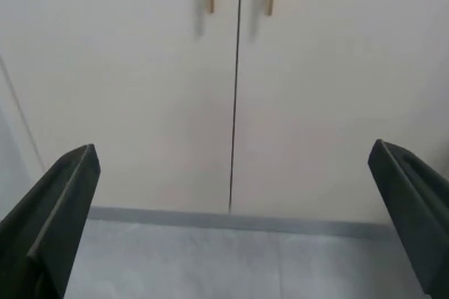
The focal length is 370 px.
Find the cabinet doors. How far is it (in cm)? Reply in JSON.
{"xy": [131, 88], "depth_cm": 64.4}
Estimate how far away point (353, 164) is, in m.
0.723
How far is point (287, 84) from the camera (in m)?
0.614
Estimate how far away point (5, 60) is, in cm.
62.5
